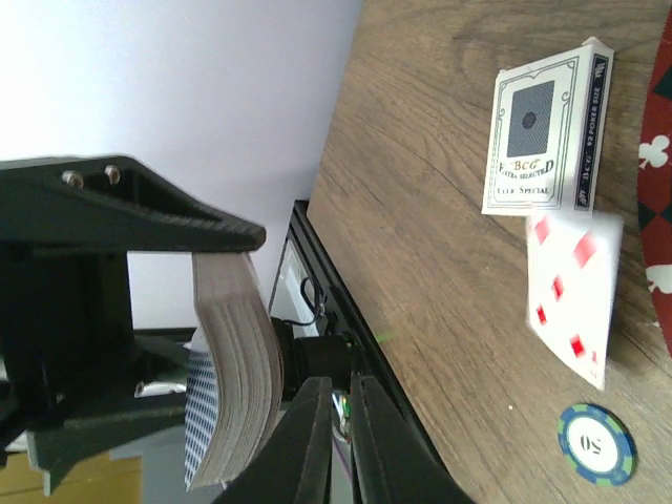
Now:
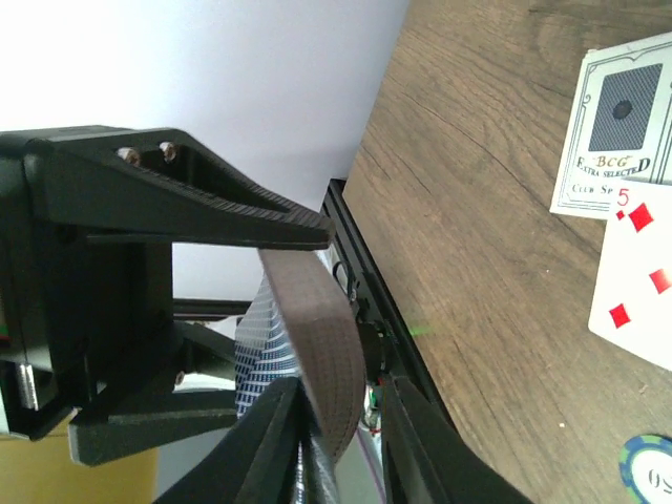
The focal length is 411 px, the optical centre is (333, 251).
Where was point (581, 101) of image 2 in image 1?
[497, 114]
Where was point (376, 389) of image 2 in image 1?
[348, 397]
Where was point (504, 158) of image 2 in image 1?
[443, 168]
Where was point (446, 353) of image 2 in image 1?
[409, 354]
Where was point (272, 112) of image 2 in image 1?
[233, 140]
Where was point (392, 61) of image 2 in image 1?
[342, 86]
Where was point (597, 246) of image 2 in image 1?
[524, 240]
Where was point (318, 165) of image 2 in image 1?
[283, 187]
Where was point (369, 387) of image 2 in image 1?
[342, 397]
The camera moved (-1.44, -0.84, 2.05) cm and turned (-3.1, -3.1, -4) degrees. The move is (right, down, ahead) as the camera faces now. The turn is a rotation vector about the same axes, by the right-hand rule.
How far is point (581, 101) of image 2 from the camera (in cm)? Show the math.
Same point in image 1: (497, 114)
Lens distortion: small
With the camera's turn undone = (497, 114) rotated by (3.1, 3.1, 4) degrees = (537, 98)
Disparity in x = 537 - 581 = -44 px
Pixels from centre = 537 - 333 = 204 px
Depth = (focal length * move right - pixels from centre * move ahead) / disparity = (411 * (-1.44) - 204 * 2.05) / (-44) = (-591.84 - 418.2) / (-44) = -1010.04 / (-44) = 23.0 cm
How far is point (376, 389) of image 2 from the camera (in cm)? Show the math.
Same point in image 1: (348, 397)
Lens distortion: small
With the camera's turn undone = (348, 397) rotated by (3.1, 3.1, 4) degrees = (361, 374)
Disparity in x = 361 - 376 = -15 px
Pixels from centre = 361 - 333 = 28 px
Depth = (focal length * move right - pixels from centre * move ahead) / disparity = (411 * (-1.44) - 28 * 2.05) / (-15) = (-591.84 - 57.4) / (-15) = -649.24 / (-15) = 43.3 cm
